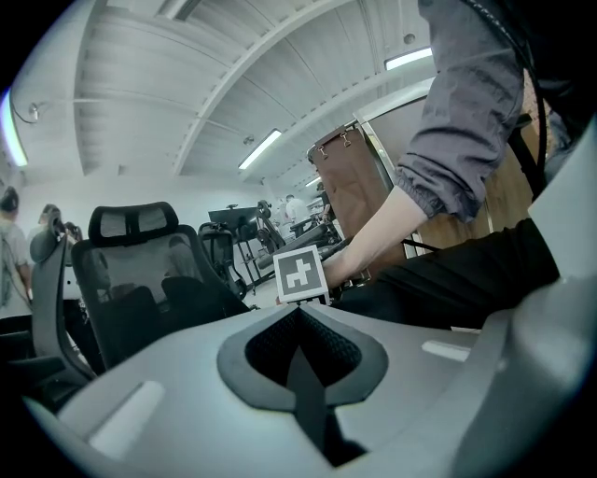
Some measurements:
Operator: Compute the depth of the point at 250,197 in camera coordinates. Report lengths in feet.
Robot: 12.3
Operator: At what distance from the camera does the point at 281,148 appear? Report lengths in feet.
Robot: 10.6
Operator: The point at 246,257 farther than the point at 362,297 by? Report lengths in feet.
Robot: 8.9
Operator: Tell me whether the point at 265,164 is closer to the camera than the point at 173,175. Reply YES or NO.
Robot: NO.
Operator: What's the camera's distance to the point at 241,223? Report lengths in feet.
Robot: 10.0
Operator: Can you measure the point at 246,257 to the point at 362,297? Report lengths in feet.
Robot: 9.9
